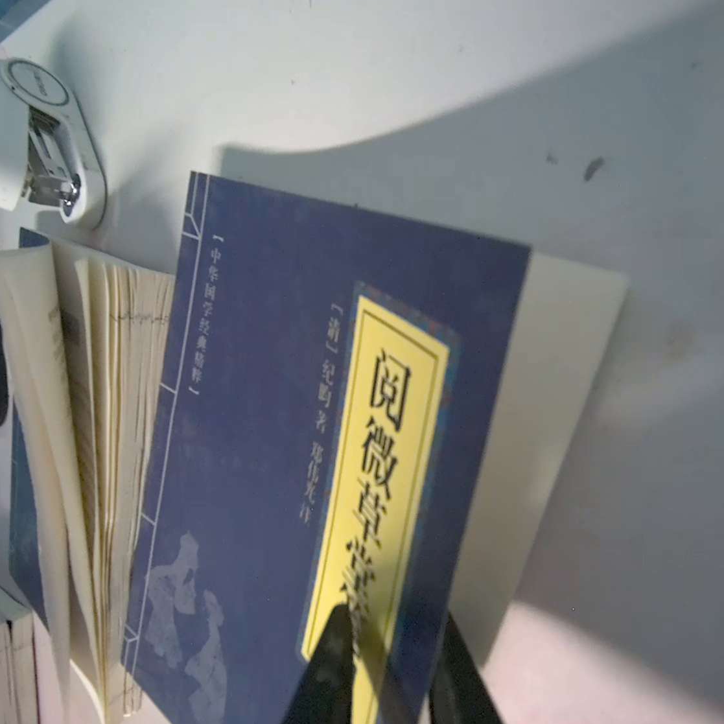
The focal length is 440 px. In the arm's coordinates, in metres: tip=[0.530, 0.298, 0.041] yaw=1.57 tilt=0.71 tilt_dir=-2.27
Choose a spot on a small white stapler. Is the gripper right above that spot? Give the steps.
Small white stapler: at (45, 167)
Going straight down, the gripper lands at: (374, 615)
Offset right in the image ≈ -0.159 m
Offset up in the image ≈ 0.123 m
Image right, in the arm's axes = (cos(yaw), sin(yaw)) = (cos(1.57), sin(1.57)) = (0.001, 1.000)
Image up, in the arm's axes = (-sin(yaw), cos(yaw)) = (-1.000, 0.001)
Move = offset right · image right + offset up · image up = -0.159 · (0.001, 1.000) + 0.123 · (-1.000, 0.001) = (-0.123, -0.159) m
Goal = tip + move = (0.530, 0.298) + (-0.123, -0.159) = (0.407, 0.139) m
Distance to move = √((-0.123)² + (-0.159)²) = 0.201 m
Lined up (within 0.02 m)? 0.201 ≥ 0.02, so no
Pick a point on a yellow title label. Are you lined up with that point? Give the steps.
Yellow title label: at (395, 380)
Going straight down, the gripper lands at: (374, 615)
Offset right in the image ≈ 0.004 m
Offset up in the image ≈ 0.048 m
Image right, in the arm's axes = (cos(yaw), sin(yaw)) = (cos(1.57), sin(1.57)) = (0.001, 1.000)
Image up, in the arm's axes = (-sin(yaw), cos(yaw)) = (-1.000, 0.001)
Move = offset right · image right + offset up · image up = 0.004 · (0.001, 1.000) + 0.048 · (-1.000, 0.001) = (-0.048, 0.004) m
Goal = tip + move = (0.530, 0.298) + (-0.048, 0.004) = (0.482, 0.302) m
Distance to move = √((-0.048)² + 0.004²) = 0.048 m
Lined up (within 0.02 m)? 0.048 ≥ 0.02, so no
